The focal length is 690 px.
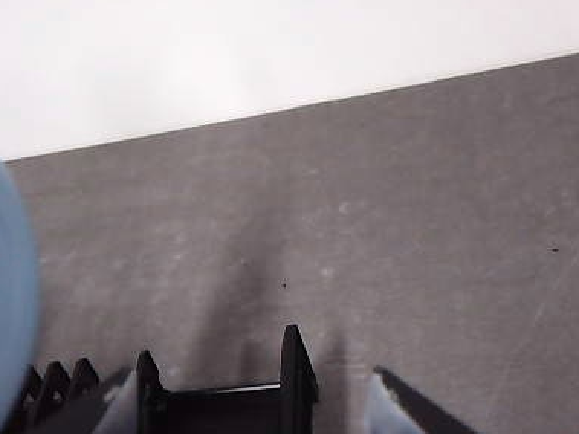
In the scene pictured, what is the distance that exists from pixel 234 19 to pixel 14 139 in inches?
13.19

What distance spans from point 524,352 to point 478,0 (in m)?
0.412

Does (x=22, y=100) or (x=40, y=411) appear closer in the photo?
(x=40, y=411)

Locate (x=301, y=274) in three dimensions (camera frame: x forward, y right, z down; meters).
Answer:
(0.624, 0.011, 0.052)

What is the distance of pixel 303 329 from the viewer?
1.890 feet

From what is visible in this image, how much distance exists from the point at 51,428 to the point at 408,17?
29.29 inches

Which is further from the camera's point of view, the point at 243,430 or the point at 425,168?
the point at 425,168

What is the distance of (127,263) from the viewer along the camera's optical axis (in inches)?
27.10

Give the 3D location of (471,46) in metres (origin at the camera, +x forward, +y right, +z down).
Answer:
(0.792, 0.202, -0.189)

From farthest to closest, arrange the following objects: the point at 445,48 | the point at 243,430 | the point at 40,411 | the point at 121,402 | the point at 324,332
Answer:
the point at 445,48
the point at 324,332
the point at 243,430
the point at 40,411
the point at 121,402

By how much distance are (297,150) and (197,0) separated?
0.196m

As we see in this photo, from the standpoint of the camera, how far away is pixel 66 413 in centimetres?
9.4

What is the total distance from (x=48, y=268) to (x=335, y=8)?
1.366ft

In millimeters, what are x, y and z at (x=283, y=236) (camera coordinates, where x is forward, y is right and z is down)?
(667, -6, 19)

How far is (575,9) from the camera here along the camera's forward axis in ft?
2.503

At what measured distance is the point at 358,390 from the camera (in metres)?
0.517

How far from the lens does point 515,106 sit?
2.427 feet

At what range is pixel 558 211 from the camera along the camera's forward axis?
2.004 ft

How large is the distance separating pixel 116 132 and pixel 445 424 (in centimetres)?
82.5

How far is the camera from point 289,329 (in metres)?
0.478

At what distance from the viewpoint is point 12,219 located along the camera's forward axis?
0.378 metres

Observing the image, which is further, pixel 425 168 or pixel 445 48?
pixel 445 48

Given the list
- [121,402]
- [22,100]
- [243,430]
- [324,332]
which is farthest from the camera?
[22,100]
